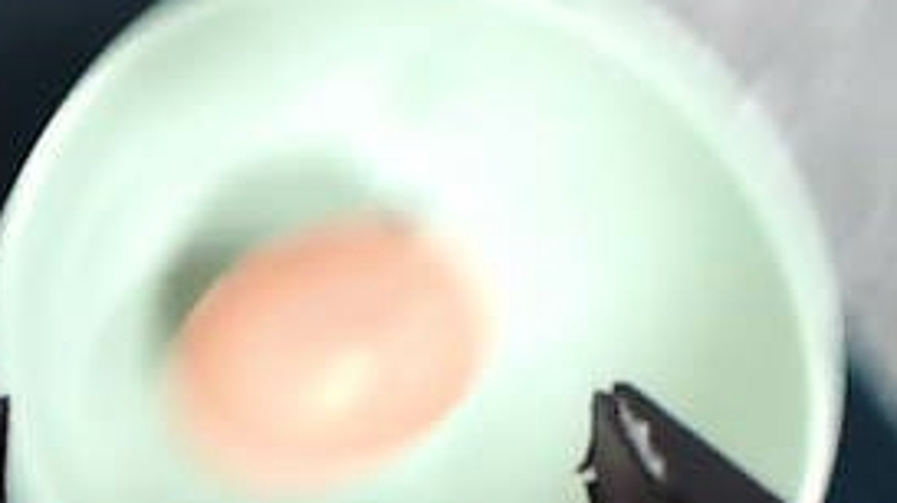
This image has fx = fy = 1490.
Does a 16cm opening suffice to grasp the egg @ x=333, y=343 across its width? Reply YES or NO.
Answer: YES.
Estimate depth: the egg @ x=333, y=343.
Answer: 28.8cm.
